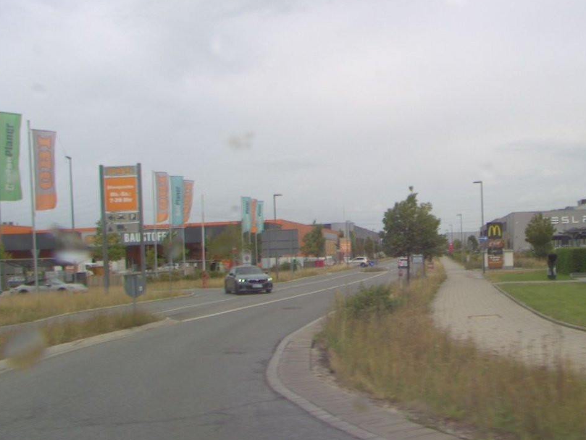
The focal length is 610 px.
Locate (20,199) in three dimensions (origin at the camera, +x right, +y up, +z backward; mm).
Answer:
(-14003, 911, -34481)

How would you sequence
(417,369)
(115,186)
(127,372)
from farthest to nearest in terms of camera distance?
(115,186)
(127,372)
(417,369)

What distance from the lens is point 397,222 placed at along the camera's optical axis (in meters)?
31.4

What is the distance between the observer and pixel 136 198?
36.6 m

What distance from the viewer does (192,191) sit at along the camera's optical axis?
205 feet

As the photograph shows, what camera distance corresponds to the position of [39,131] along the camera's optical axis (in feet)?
122

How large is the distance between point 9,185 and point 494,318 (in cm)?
2794

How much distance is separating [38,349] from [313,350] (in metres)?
5.15

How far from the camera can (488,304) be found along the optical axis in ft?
60.8

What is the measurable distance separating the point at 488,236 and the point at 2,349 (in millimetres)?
40782

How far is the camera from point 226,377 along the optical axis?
8.84 metres

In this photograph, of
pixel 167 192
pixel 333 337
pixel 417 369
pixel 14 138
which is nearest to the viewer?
pixel 417 369

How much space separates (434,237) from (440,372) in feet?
75.9

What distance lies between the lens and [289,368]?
975cm

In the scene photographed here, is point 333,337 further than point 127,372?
Yes

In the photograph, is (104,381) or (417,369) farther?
(104,381)

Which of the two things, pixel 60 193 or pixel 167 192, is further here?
pixel 167 192

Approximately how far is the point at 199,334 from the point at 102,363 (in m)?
4.56

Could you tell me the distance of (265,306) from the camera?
23755 millimetres

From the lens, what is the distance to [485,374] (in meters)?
7.54

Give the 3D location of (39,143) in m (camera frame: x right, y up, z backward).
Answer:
(-13.97, 4.04, -37.22)

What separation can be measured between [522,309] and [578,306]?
1502 mm

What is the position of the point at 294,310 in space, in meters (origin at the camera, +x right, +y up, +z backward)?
(0.11, -3.04, -21.15)
